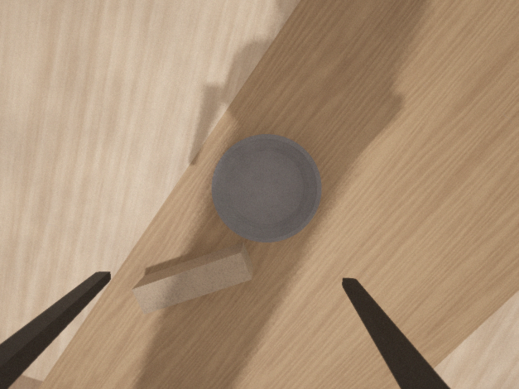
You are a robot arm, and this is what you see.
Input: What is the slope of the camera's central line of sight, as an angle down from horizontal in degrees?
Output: 79°
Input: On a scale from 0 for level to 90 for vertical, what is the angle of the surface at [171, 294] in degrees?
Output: 0°
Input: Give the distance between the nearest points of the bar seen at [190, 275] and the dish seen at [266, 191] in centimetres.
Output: 0.9 centimeters
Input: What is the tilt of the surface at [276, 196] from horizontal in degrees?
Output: 0°
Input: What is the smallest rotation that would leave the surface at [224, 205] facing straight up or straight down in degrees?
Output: 47°
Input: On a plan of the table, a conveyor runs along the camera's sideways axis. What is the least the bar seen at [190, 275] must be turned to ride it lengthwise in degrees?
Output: 21°
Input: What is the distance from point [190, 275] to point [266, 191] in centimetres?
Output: 9.2 centimeters
